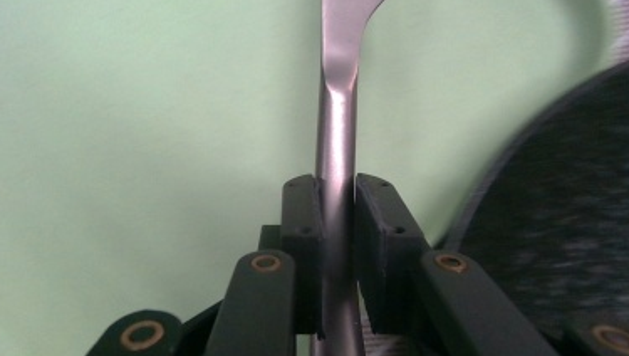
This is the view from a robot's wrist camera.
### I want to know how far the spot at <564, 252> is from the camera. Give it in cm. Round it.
12

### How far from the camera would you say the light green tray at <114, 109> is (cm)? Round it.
15

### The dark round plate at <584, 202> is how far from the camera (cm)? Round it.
12

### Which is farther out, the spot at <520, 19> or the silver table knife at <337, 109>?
spot at <520, 19>

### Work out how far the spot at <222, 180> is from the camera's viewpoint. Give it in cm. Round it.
14

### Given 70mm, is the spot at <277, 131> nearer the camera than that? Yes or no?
No.

